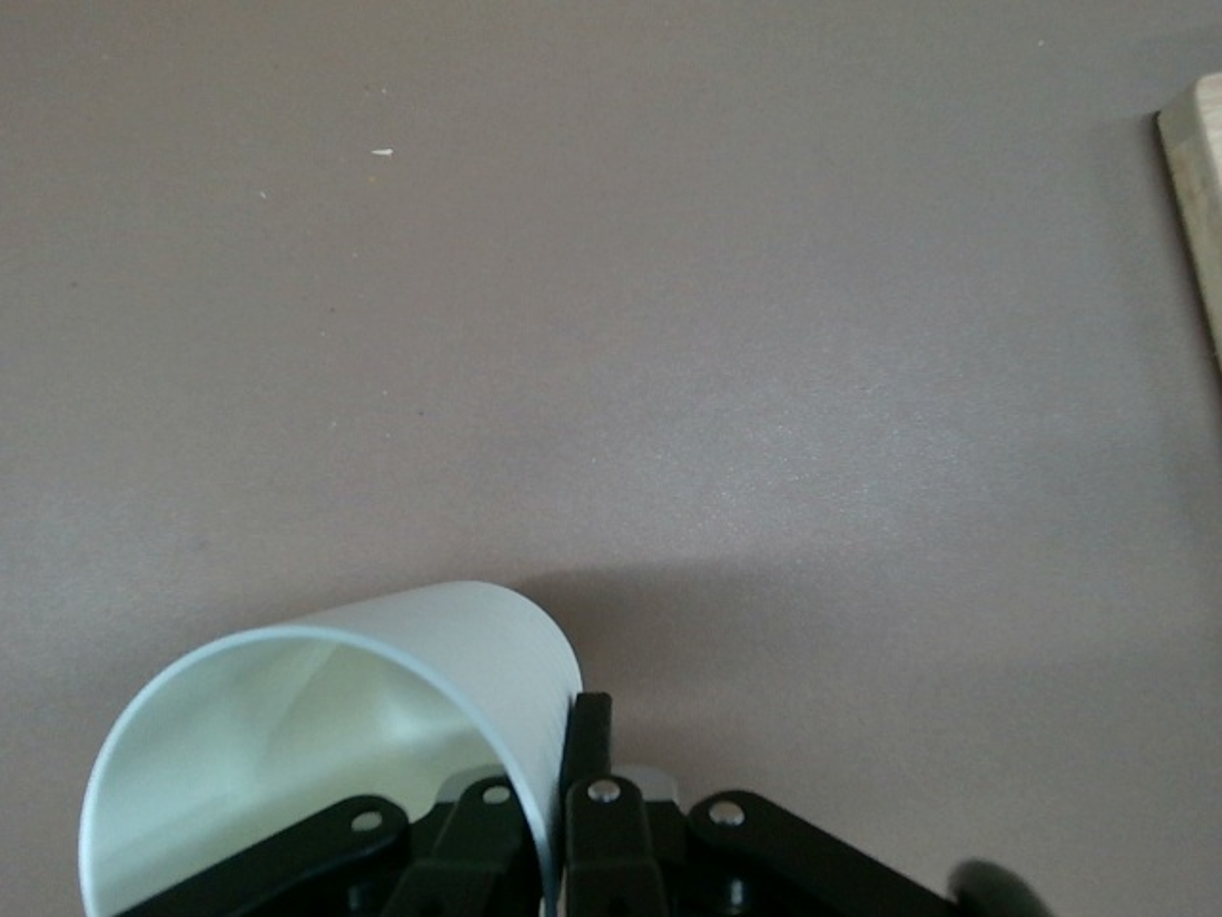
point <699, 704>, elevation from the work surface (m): 0.000
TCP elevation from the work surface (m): 0.041
